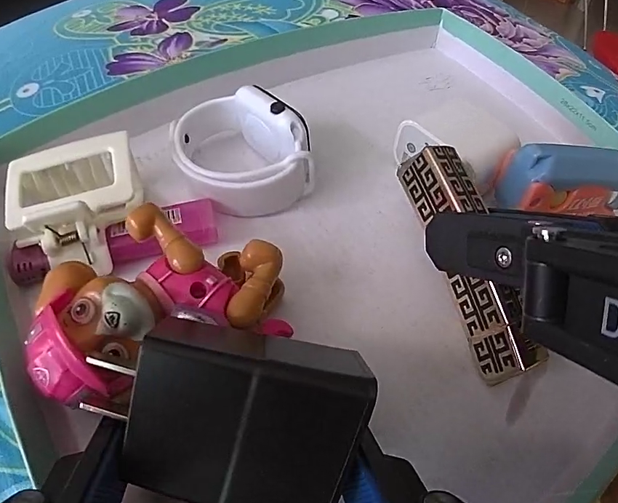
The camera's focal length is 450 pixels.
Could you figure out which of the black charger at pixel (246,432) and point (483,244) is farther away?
Point (483,244) is deeper.
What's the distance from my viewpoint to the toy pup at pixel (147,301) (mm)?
Looks like 115 millimetres.
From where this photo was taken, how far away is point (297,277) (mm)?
I'd estimate 157 millimetres.
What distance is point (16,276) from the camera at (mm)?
Depth: 137 millimetres.
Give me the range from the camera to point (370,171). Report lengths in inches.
Roughly 8 inches from the viewpoint.
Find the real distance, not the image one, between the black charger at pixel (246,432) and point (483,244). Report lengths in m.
Roughly 0.08 metres in a straight line.
